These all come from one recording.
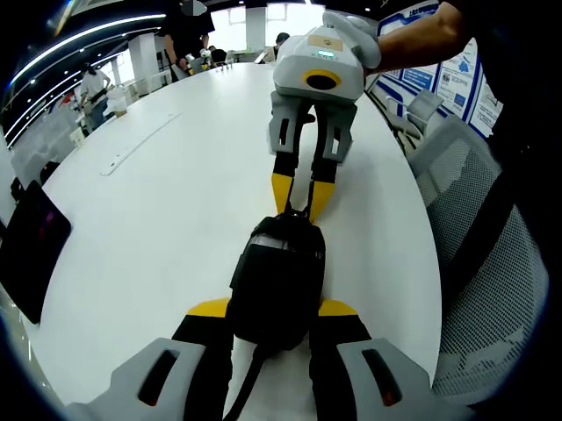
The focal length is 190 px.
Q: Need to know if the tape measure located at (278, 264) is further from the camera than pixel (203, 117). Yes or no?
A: no
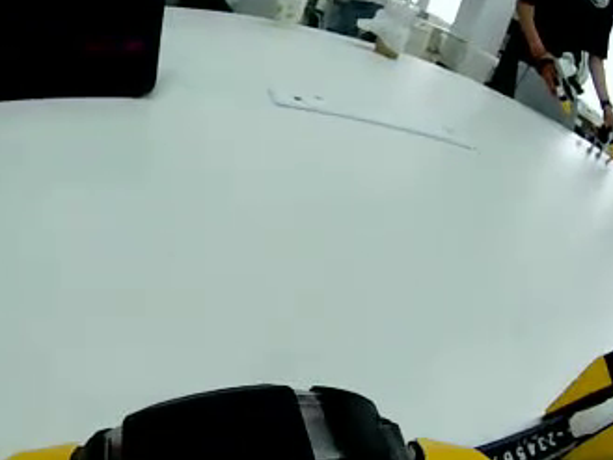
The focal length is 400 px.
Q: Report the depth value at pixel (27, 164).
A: Close to 0.234 m.
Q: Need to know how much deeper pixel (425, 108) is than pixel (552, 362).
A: Around 0.371 m, I think.
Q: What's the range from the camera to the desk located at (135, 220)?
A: 0.221 m, roughly.
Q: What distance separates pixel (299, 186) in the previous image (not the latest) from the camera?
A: Roughly 0.240 m.
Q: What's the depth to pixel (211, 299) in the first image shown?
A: Depth: 0.149 m.
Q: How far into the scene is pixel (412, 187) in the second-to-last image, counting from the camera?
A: I'd estimate 0.255 m.
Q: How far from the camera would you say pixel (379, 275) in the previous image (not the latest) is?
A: About 0.166 m.
